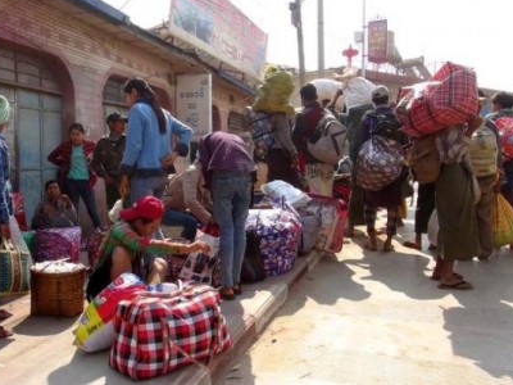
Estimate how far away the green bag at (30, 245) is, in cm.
538.3
